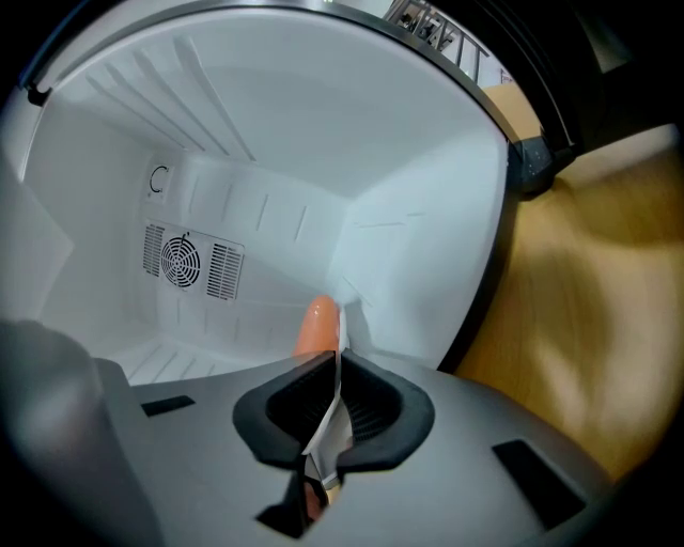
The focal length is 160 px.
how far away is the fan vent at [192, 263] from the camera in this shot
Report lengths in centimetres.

About 19.7 centimetres

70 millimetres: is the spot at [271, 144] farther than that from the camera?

Yes

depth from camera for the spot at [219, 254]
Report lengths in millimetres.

About 210 millimetres

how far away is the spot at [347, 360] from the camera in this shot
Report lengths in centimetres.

About 9.2 centimetres

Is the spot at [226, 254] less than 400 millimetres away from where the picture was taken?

Yes

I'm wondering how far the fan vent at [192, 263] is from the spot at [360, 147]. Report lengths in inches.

About 10.8 inches

